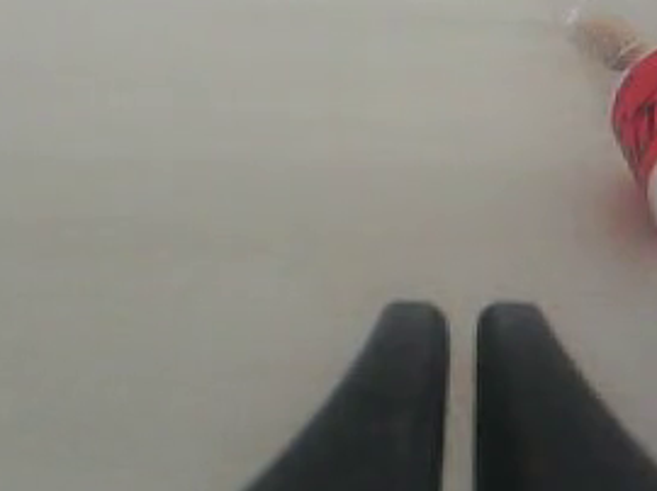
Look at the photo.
How far is the surface at [534, 127] from where the picture was taken? A rough figure will do.
49 centimetres
Give the pixel coordinates of a pale bench.
[71, 115]
